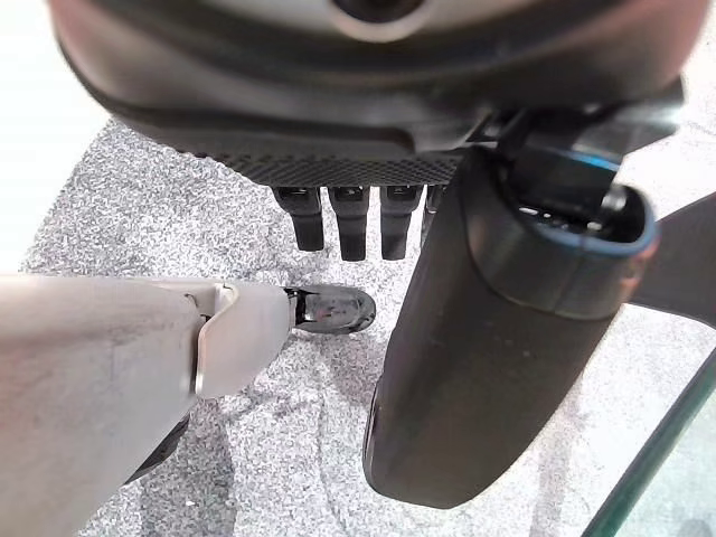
* **3D dist pixel 234,499 to pixel 75,298:** 480 millimeters
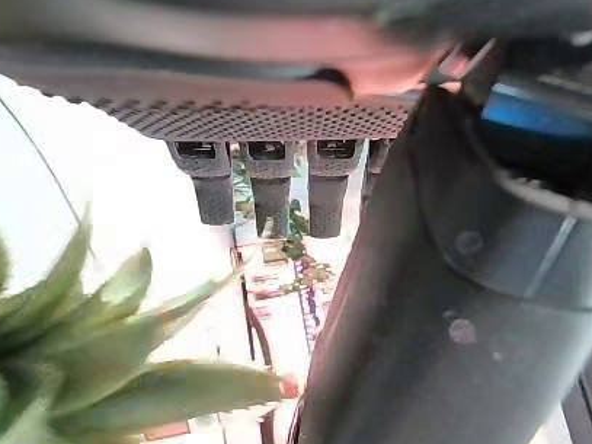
* **3D dist pixel 200,35 to pixel 396,95:** 32 millimeters
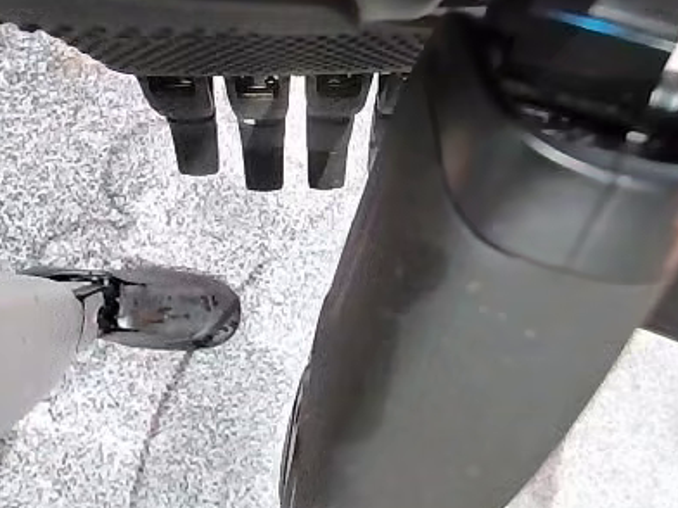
* **3D dist pixel 403,306 to pixel 236,424:** 462 millimeters
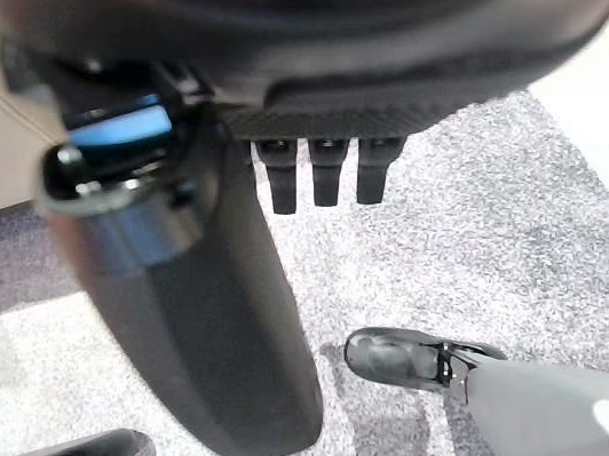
* **3D dist pixel 212,353 to pixel 132,110:** 46 millimeters
